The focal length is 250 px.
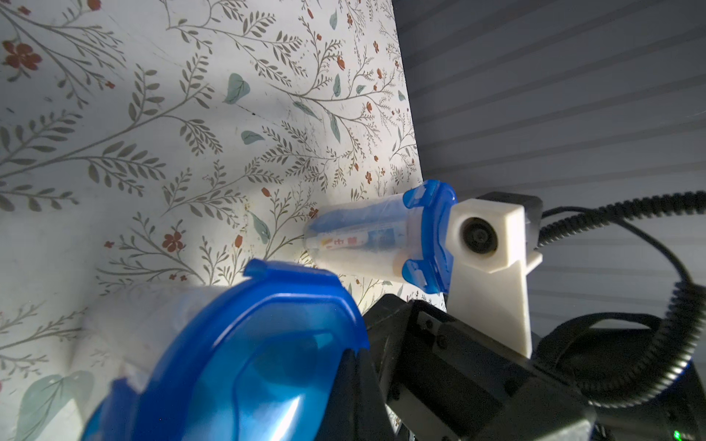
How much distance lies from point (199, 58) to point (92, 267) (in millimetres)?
157

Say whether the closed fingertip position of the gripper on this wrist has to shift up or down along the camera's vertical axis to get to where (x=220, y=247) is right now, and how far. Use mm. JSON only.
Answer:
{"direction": "up", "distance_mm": 30}

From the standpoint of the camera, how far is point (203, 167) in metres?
0.193

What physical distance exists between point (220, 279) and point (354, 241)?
4.63 inches

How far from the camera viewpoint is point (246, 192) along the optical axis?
22.1 centimetres

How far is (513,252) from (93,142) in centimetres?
23.4

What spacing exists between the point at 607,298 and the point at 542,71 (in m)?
0.425

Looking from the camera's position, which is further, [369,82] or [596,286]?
[596,286]

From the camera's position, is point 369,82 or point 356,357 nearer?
point 356,357

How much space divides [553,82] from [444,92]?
18.3cm

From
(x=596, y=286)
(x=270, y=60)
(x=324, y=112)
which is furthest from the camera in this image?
(x=596, y=286)

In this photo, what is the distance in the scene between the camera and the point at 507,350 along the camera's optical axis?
0.123 metres

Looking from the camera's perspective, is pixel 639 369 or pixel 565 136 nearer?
pixel 639 369

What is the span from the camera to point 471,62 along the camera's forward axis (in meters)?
0.481

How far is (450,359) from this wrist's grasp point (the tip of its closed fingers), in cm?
6.9

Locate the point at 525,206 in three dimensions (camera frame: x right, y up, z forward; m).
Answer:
(0.081, 0.006, 0.115)

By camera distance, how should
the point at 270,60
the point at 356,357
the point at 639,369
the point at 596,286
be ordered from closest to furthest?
the point at 356,357, the point at 639,369, the point at 270,60, the point at 596,286

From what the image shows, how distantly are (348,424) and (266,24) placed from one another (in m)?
0.306

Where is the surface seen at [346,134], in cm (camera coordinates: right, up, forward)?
(-0.7, 11.1, 33.9)

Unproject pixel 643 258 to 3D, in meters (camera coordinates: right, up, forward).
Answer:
(0.516, -0.062, 0.436)

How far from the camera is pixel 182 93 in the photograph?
184mm

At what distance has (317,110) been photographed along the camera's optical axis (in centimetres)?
29.7

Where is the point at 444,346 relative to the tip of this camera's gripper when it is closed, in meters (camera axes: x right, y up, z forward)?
(0.052, -0.016, 0.043)

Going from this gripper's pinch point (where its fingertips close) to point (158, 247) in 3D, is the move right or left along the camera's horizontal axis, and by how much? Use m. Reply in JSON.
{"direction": "left", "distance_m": 0.132}

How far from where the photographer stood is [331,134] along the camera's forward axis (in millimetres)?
315

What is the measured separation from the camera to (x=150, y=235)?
0.542 feet

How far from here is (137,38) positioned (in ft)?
0.539
